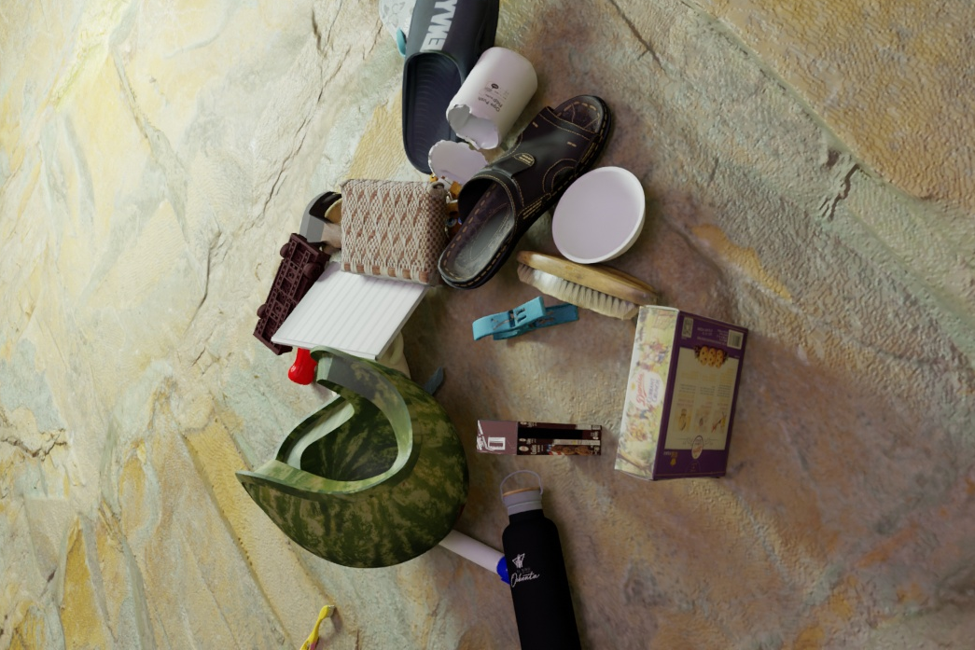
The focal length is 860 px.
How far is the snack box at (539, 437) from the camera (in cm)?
87.2
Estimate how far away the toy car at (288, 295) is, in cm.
121.7
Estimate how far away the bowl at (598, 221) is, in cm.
91.2
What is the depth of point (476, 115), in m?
0.955
